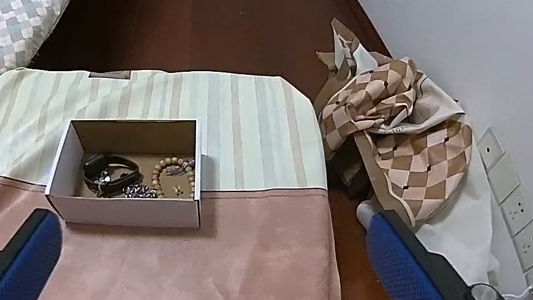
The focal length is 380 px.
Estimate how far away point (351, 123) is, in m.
0.800
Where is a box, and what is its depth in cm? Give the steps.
Location: (143, 142)
Opposite edges: (123, 119), (123, 226)
Size in the image = 226 - 119 = 107 px
True size ~ 13.8 cm
Distance = focal length * true size / size in the image = 380 * 13.8 / 107 = 49.0 cm
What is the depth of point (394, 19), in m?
1.228
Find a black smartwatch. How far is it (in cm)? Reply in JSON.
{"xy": [98, 177], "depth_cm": 49.4}
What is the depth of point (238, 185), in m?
0.495
